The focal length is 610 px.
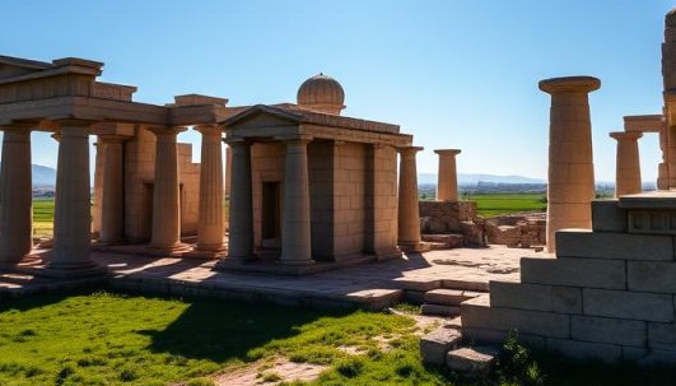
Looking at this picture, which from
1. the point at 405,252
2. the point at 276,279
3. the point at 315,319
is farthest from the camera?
the point at 405,252

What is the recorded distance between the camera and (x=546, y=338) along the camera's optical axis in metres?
8.70

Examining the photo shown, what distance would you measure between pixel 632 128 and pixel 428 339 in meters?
16.2

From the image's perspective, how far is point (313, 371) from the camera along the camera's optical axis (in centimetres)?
930

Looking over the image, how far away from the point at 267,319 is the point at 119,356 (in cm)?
349

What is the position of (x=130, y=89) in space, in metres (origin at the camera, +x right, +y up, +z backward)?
(-7.63, 3.78, -22.15)

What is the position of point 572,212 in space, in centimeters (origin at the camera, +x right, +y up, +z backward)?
(527, -42, -1395)

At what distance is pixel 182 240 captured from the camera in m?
26.4

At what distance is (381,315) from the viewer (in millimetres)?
13225

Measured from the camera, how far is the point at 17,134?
1983 centimetres

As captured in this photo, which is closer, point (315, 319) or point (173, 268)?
point (315, 319)

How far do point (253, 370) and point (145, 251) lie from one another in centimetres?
1489

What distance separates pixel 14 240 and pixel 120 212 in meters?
6.40

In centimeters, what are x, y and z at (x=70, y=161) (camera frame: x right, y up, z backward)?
(-813, 97, -1837)

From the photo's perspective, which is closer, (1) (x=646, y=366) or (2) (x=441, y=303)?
(1) (x=646, y=366)

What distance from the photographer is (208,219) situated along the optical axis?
22.0 meters

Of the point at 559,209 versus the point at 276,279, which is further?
the point at 276,279

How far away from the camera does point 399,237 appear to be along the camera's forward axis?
24090 millimetres

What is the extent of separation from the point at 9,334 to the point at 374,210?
476 inches

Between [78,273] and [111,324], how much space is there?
561 centimetres

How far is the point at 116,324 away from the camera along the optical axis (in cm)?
1332

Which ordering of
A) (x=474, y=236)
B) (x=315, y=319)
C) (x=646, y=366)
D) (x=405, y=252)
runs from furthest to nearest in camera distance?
(x=474, y=236), (x=405, y=252), (x=315, y=319), (x=646, y=366)

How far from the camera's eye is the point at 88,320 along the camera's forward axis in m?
13.8
